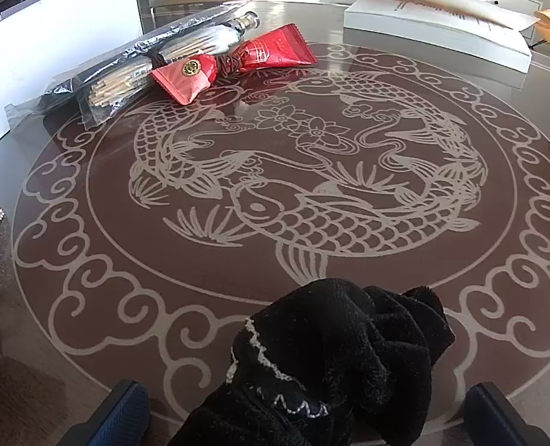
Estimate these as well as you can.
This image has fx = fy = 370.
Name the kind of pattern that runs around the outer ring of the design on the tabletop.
Curling, cloud-like swirls

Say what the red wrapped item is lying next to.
Clear plastic packaging

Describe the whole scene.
A dark brown tabletop is decorated with light swirls and a large circular design. A crumpled black cloth item with pale stitching sits at the front, between the dark tips of the gripper. Toward the back are a red wrapped item, some clear plastic packaging and white box-like objects.

Order the white box at (437,24) and the point at (298,419) by distance to the camera: which is closest?
Comparing the white box at (437,24) and the point at (298,419), the smaller distance from the camera belongs to the point at (298,419).

